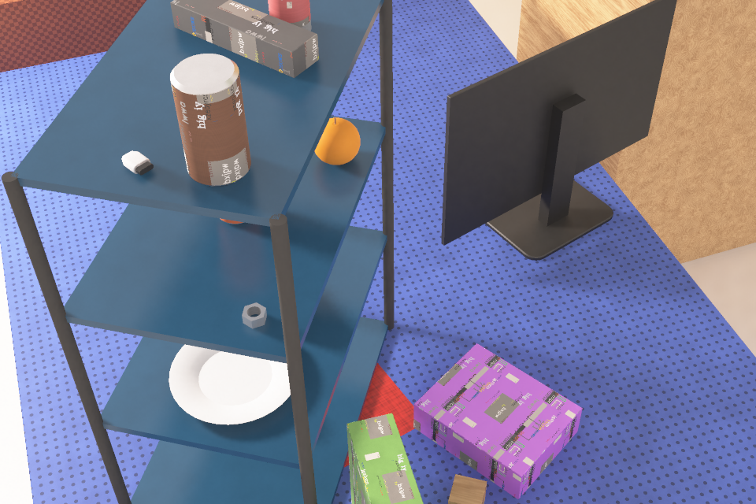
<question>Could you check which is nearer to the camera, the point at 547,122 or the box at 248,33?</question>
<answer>The box at 248,33</answer>
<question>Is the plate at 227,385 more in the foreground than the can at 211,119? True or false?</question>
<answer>False</answer>
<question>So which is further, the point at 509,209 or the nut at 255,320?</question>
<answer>The point at 509,209</answer>
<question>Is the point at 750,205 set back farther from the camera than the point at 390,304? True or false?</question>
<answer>True</answer>
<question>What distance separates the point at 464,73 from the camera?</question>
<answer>2.31 metres</answer>
